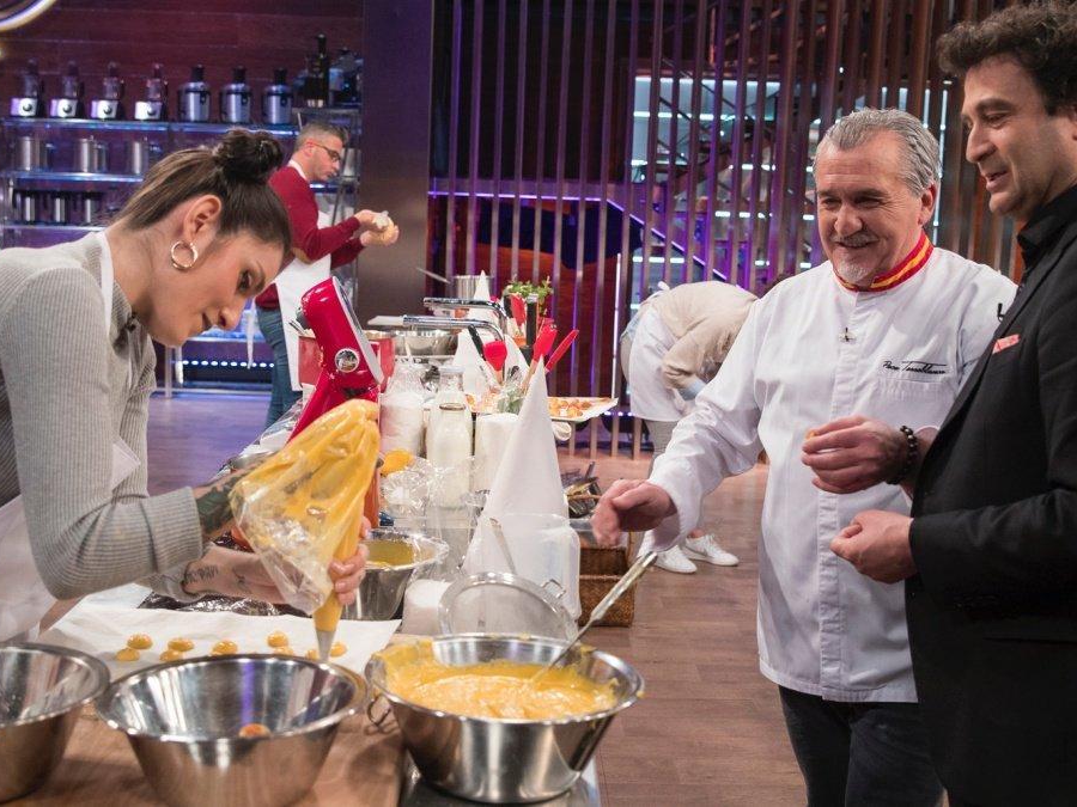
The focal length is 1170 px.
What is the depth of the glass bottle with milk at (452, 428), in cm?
246.5
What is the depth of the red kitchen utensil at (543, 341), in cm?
286.1
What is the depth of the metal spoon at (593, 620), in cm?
137.9
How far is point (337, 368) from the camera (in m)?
2.086
